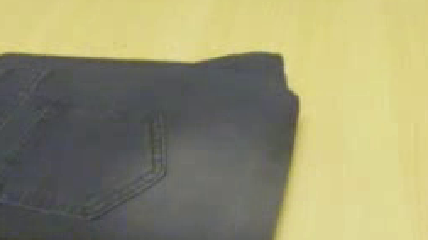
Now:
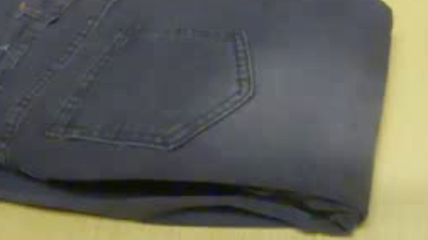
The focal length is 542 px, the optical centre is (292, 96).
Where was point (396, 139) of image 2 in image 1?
[298, 214]
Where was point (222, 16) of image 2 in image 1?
[142, 95]
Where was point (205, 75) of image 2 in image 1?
[123, 152]
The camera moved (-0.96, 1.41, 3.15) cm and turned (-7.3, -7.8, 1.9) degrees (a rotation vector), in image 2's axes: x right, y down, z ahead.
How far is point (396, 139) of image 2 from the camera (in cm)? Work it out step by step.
Match in image 1: (298, 214)
Lens distortion: too large to triangulate
Estimated depth ~ 33.6 cm
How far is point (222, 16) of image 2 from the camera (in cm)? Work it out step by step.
Match in image 1: (142, 95)
Lens distortion: too large to triangulate
Estimated depth ~ 35.5 cm
